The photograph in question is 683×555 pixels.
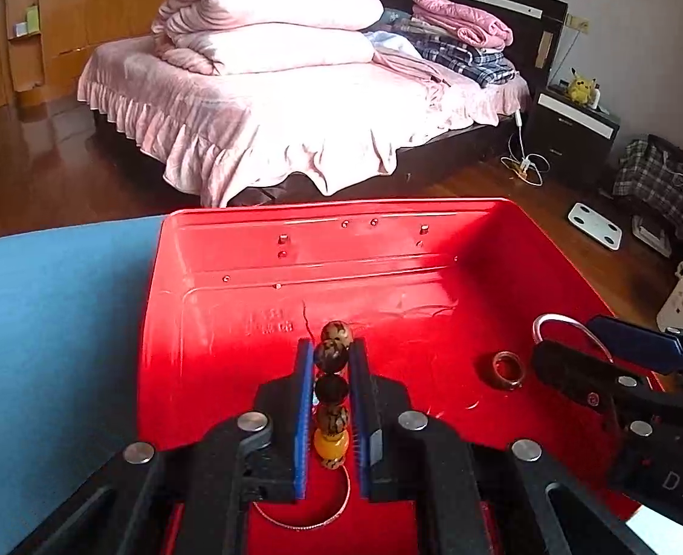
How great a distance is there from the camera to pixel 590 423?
7.52 inches

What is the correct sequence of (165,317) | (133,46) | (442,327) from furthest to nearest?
(133,46), (442,327), (165,317)

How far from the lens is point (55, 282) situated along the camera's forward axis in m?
0.23

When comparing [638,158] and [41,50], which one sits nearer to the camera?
[638,158]

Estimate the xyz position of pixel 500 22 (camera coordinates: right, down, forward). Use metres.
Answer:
(0.725, -1.122, 1.258)

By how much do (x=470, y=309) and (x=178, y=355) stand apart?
8.10 inches

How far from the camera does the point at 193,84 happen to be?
2.687 ft

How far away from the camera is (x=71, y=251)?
253 mm

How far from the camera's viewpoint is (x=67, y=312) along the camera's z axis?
212mm

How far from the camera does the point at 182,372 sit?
0.650 ft

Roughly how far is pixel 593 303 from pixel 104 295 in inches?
13.09

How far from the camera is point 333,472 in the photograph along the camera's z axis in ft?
0.56

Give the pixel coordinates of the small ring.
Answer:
(507, 369)

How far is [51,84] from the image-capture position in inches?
77.96

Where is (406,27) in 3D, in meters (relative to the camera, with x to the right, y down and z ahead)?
(0.328, -1.207, 1.492)

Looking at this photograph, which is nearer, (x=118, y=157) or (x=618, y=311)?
(x=618, y=311)

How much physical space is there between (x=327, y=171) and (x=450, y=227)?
68.9 cm

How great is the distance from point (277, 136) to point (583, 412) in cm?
77.6
